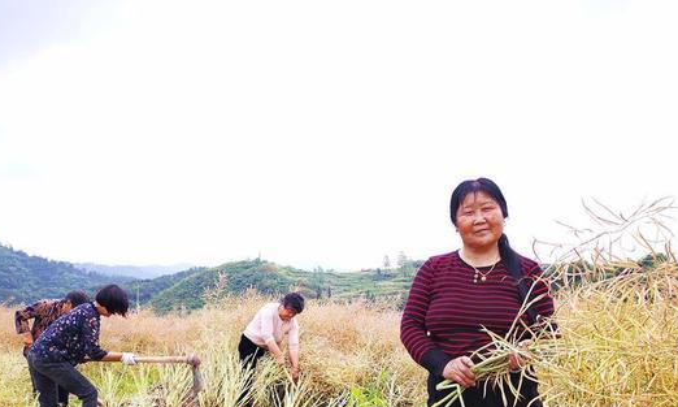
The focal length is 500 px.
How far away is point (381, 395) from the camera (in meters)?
4.49

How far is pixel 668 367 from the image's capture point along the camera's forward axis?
1391mm

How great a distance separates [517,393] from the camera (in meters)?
1.43

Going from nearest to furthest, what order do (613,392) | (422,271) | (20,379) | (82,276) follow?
(613,392), (422,271), (20,379), (82,276)

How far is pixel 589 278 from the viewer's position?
163cm

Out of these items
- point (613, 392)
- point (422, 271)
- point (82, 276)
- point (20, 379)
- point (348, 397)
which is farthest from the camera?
point (82, 276)

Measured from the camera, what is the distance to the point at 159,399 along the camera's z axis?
4.25 meters

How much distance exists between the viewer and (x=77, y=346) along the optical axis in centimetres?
358

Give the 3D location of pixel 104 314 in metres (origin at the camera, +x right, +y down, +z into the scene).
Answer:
(-1.71, 0.81, 3.60)

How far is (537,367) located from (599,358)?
178mm

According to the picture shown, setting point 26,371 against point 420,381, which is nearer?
point 420,381

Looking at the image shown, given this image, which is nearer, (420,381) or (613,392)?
(613,392)

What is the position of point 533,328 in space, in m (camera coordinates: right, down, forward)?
(0.62, 0.40, 1.58)

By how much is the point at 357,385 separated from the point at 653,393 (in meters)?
3.53

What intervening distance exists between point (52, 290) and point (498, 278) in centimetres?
4622

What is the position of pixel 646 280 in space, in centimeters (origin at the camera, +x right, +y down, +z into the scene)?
(99, 25, 161)

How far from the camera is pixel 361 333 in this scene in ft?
19.2

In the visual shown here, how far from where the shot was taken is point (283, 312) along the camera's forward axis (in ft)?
14.1

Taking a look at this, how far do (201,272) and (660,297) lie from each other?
25.8m

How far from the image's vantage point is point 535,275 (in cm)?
171

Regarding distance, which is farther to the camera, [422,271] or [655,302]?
[422,271]

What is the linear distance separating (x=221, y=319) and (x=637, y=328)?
211 inches

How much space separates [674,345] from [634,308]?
17 centimetres
